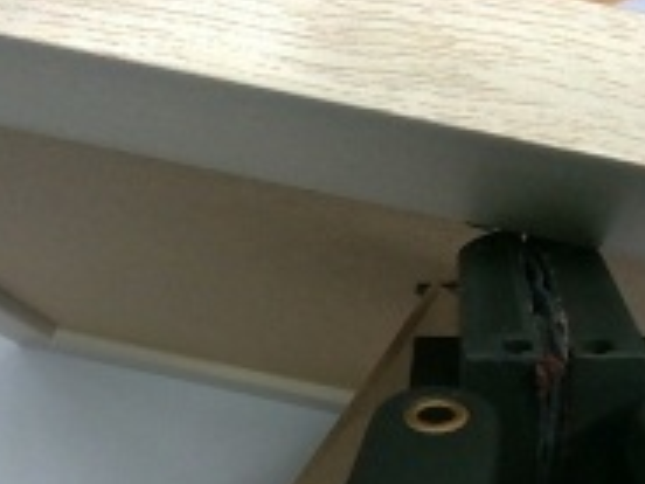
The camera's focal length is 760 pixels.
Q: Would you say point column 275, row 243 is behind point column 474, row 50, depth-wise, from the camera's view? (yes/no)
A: Yes
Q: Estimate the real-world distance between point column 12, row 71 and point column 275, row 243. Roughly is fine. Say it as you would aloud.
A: Sixty-nine millimetres
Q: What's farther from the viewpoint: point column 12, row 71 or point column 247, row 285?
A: Point column 247, row 285
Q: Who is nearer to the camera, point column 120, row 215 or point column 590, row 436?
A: Point column 590, row 436
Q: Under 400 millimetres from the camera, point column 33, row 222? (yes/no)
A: Yes
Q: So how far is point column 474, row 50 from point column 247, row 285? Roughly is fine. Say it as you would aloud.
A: One hundred eight millimetres
